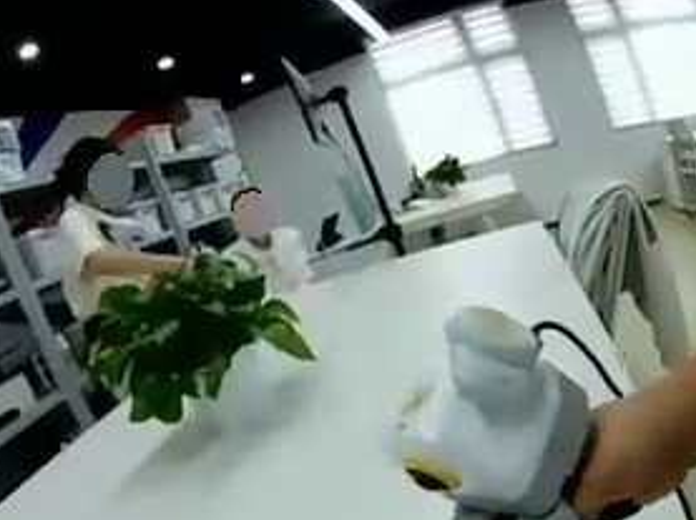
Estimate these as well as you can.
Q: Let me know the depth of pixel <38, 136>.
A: Around 337 cm
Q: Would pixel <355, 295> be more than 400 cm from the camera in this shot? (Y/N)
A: N
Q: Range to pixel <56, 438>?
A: Around 250 cm
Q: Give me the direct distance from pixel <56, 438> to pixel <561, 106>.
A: Around 565 cm
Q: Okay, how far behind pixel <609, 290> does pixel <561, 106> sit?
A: Around 441 cm
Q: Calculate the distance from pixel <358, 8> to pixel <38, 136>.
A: Around 279 cm
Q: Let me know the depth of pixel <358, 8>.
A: Around 437 cm
